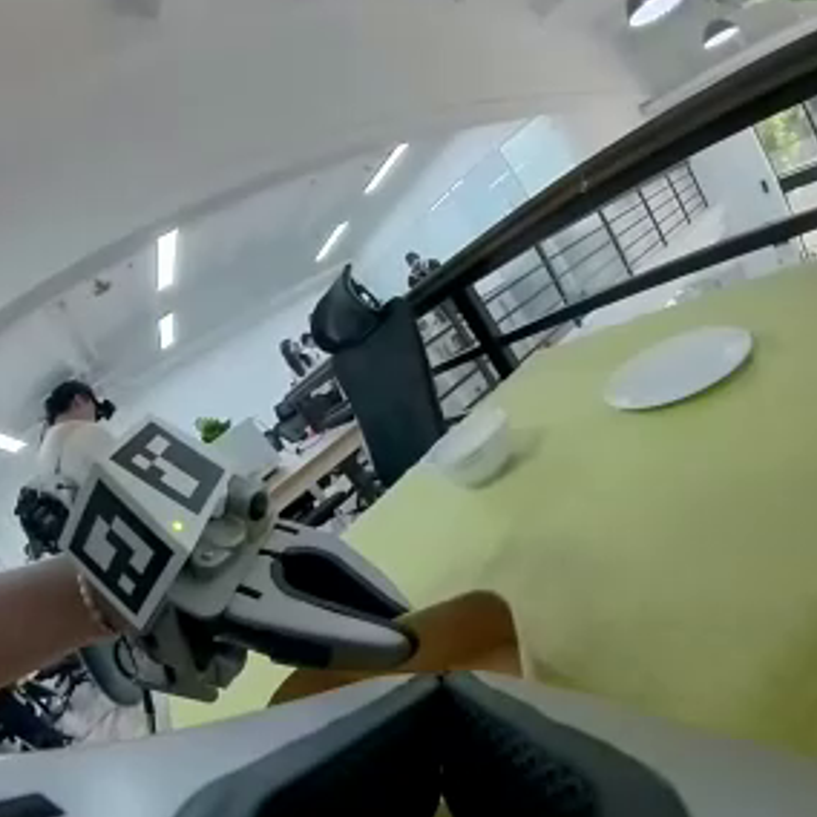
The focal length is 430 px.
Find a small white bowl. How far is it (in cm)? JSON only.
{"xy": [470, 455], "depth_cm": 41.7}
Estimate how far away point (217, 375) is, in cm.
448.6
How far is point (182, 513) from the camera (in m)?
0.188
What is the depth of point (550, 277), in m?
3.705
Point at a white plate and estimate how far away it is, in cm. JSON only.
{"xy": [688, 363], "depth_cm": 38.6}
